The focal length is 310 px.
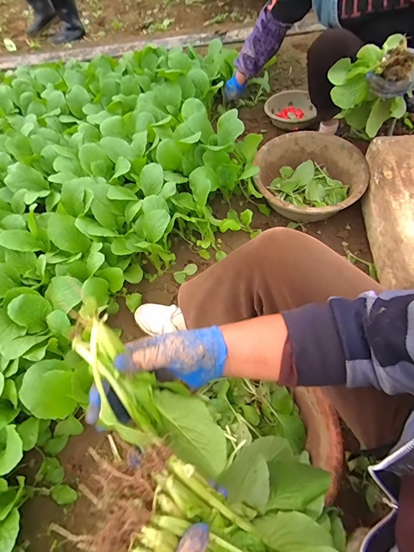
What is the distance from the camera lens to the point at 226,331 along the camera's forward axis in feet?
1.256

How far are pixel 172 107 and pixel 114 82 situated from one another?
261 millimetres

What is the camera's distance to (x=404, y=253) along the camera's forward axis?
2.296 feet

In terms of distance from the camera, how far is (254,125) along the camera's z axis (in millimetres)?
1295

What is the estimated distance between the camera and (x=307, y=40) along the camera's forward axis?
135.8cm

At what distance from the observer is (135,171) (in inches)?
37.66

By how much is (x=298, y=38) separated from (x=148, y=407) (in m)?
1.697

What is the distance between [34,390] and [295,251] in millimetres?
519

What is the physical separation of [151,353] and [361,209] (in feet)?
2.931

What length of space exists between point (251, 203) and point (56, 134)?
73.0cm

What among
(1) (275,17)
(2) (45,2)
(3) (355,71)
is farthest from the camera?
(2) (45,2)

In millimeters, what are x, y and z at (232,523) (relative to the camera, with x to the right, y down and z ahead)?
(25, 230, 305)

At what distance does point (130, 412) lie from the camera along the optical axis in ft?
1.115

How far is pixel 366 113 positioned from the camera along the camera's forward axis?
2.612 ft

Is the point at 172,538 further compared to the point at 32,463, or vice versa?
the point at 32,463

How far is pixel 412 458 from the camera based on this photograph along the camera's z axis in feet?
0.699

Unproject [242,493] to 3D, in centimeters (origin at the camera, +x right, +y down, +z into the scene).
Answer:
(3.9, 23.2, 34.8)

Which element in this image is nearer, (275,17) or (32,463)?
(32,463)

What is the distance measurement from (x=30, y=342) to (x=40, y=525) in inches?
14.49

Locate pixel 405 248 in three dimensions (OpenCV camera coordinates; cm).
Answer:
(46.4, -6.6, 69.5)

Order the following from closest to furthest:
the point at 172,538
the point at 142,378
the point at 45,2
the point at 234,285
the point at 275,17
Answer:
the point at 172,538 → the point at 142,378 → the point at 234,285 → the point at 275,17 → the point at 45,2

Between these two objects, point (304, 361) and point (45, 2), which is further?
point (45, 2)

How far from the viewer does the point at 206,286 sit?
62.3cm
